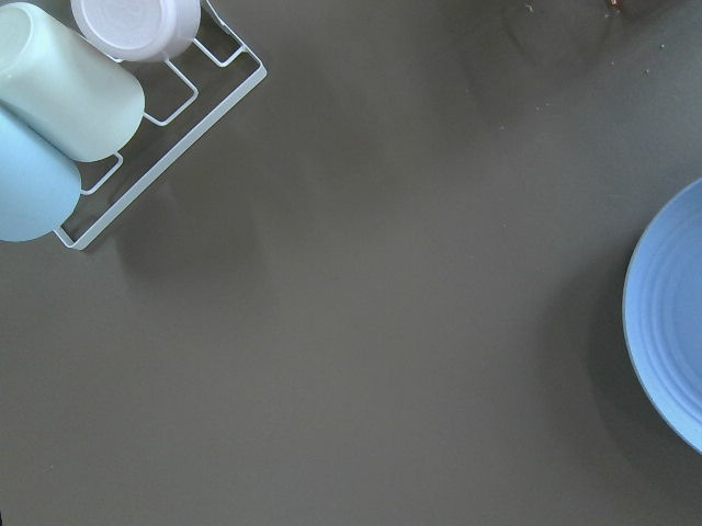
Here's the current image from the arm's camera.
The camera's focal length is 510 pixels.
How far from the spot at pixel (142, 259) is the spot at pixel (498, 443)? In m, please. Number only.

0.322

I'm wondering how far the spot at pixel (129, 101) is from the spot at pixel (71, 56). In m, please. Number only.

0.046

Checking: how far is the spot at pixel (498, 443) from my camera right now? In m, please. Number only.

0.378

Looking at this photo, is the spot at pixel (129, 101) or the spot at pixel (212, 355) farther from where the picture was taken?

spot at pixel (212, 355)

